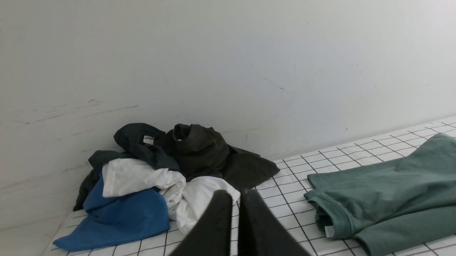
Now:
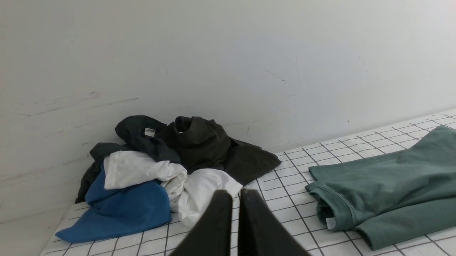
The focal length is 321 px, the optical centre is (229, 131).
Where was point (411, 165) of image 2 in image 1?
[409, 173]
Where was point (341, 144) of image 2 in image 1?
[339, 151]
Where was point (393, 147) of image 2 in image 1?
[392, 154]
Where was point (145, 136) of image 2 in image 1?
[144, 143]
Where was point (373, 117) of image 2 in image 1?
[371, 124]
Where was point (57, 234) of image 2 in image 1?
[54, 243]
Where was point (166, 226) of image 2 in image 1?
[165, 234]
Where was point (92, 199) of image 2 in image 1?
[90, 207]
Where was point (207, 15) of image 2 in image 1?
[206, 23]
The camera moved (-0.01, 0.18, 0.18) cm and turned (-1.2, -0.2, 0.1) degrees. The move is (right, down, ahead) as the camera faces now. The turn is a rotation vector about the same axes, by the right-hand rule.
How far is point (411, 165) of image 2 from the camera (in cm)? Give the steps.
Match in image 1: (409, 173)
Lens distortion: small
Corrected for the turn = (409, 173) rotated by (1.2, 0.2, -0.1) degrees = (410, 166)
Disparity in x = 410 − 411 = -1 px, too small to triangulate
Depth by eye ≈ 58.0 cm
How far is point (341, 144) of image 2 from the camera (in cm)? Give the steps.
Match in image 1: (339, 151)
Lens distortion: small
Corrected for the turn = (339, 151) rotated by (1.2, 0.2, -0.1) degrees = (340, 144)
Disparity in x = 340 − 341 = -1 px, too small to triangulate
Depth by eye ≈ 80.1 cm
